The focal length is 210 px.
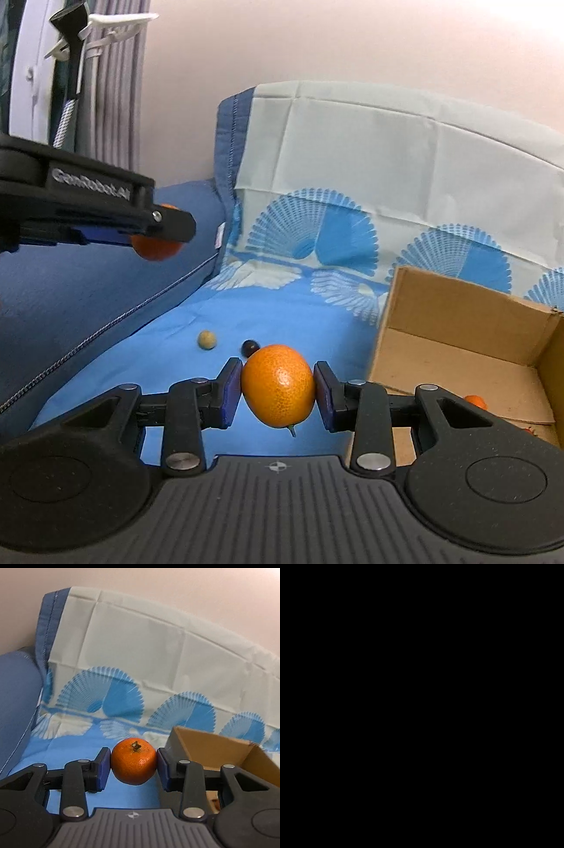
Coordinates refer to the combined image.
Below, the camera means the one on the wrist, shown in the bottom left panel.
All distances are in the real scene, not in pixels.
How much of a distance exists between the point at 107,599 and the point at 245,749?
61.9 centimetres

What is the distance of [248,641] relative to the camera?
726 mm

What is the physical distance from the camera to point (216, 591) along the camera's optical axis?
0.751 meters

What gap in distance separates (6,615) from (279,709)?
4.231 feet

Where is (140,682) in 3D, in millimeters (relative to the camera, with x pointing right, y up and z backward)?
(0, 82, -645)

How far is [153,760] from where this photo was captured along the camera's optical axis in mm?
142

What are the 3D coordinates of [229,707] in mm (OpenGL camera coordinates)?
(350, -1, -749)

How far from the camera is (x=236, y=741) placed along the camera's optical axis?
1.712 feet

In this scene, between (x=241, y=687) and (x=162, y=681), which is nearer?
(x=162, y=681)

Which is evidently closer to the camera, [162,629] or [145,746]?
[145,746]

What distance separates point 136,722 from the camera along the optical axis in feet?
2.202

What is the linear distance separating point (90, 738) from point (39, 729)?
0.489 ft

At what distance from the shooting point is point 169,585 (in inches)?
28.15

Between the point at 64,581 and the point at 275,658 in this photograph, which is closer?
the point at 64,581

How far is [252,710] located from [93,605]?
73.5cm

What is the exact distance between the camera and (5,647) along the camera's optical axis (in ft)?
2.280

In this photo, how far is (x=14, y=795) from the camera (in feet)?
0.204
